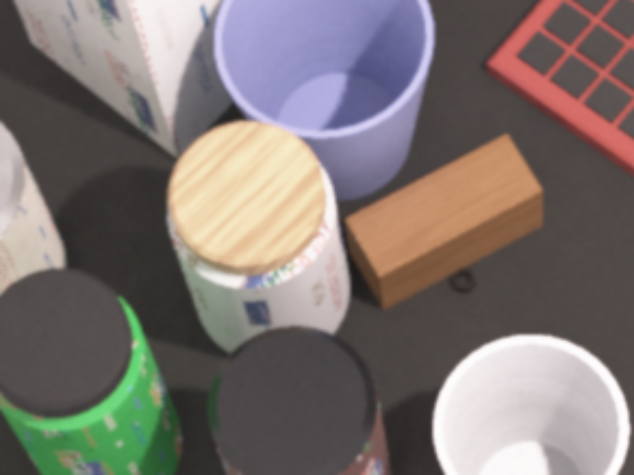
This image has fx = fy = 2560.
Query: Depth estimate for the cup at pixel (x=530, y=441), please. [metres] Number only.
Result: 1.096
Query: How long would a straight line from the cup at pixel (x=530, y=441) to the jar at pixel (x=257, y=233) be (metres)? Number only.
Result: 0.166
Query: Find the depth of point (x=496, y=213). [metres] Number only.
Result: 1.096
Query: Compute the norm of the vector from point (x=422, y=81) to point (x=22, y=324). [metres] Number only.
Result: 0.201
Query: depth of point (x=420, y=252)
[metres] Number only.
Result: 1.092
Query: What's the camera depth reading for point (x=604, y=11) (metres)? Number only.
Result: 1.159
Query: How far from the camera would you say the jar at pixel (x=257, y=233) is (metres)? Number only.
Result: 1.017
